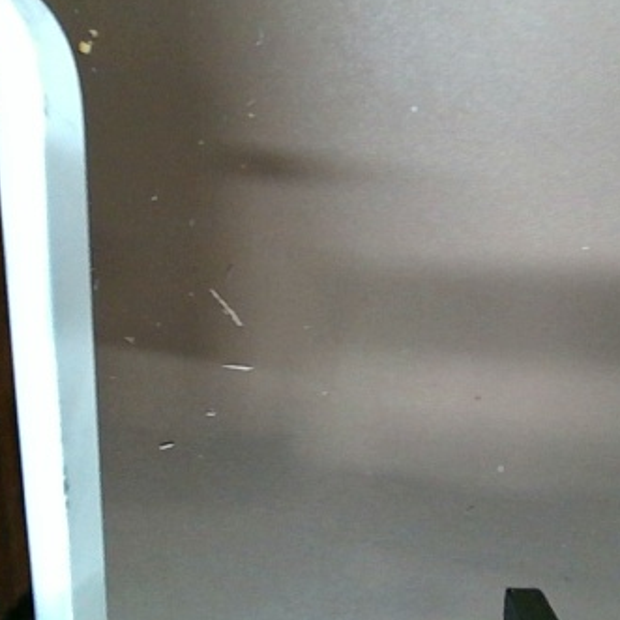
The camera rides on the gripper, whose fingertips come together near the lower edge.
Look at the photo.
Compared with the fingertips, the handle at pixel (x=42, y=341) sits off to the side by 36 millimeters to the left.
